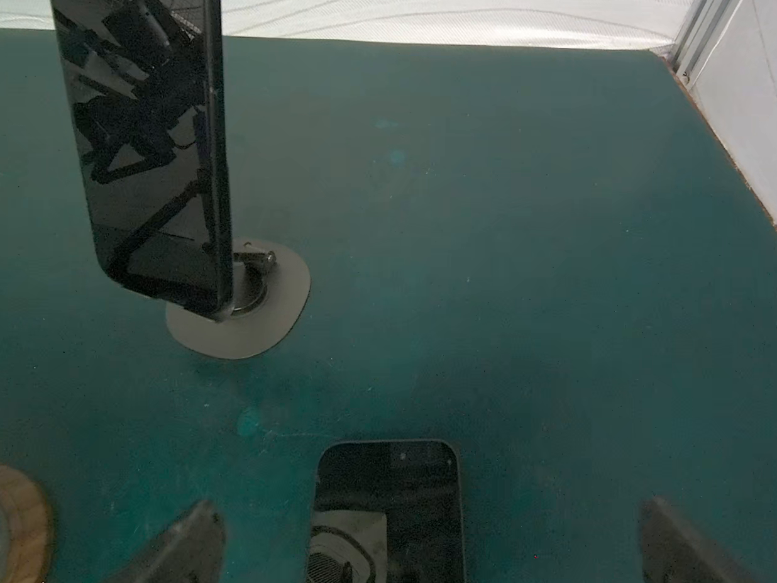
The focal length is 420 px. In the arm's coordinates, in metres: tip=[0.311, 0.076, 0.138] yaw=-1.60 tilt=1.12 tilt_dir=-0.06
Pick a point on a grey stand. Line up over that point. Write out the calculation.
Grey stand: pixel (270, 270)
Spot straight below the gripper: (409, 576)
Offset right in the image ≈ -0.095 m
Offset up in the image ≈ 0.159 m
Image right, in the arm's axes = (cos(yaw), sin(yaw)) = (cos(-1.60), sin(-1.60)) = (-0.029, -1.000)
Image up, in the arm's axes = (-sin(yaw), cos(yaw)) = (1.000, -0.029)
Move = offset right × image right + offset up × image up = -0.095 × (-0.029, -1.000) + 0.159 × (1.000, -0.029) = (0.162, 0.090) m
New position = tip + move = (0.311, 0.076) + (0.162, 0.090) = (0.473, 0.166) m
Distance to move = √(0.162² + 0.090²) = 0.185 m
Lined up already (within 0.02 m)? 0.185 ≥ 0.02, so no
